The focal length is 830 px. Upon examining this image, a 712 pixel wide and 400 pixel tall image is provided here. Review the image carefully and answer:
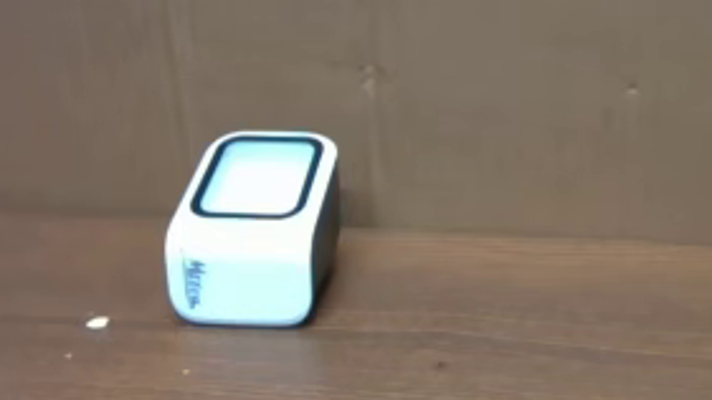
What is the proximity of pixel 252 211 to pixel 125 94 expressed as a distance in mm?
213

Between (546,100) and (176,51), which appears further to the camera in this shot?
(176,51)

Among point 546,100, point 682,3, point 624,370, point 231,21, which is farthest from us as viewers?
point 231,21

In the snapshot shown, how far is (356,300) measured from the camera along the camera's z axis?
548 millimetres

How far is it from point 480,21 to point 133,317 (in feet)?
1.001

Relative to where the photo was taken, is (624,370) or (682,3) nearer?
(624,370)

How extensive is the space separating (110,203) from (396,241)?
0.817ft

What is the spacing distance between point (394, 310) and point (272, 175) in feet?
0.382

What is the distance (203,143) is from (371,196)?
13.7cm

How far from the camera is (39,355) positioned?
515 millimetres

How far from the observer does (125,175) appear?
0.711 metres

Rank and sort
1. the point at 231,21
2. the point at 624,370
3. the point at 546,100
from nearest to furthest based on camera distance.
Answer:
the point at 624,370 < the point at 546,100 < the point at 231,21

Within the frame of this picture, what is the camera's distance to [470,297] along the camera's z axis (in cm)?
53.9

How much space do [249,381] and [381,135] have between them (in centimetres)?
23.7

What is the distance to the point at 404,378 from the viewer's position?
1.501 feet

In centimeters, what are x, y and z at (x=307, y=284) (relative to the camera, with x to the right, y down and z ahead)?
(-2.7, 5.2, 51.0)

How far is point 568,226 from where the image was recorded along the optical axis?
61.7cm

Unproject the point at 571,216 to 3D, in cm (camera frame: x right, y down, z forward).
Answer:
(16.4, 1.2, 61.3)

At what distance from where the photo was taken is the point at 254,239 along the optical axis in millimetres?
510

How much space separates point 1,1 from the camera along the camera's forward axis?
687 mm

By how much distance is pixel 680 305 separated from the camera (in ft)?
1.667

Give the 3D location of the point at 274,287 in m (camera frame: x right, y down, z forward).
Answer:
(-0.047, 0.054, 0.513)
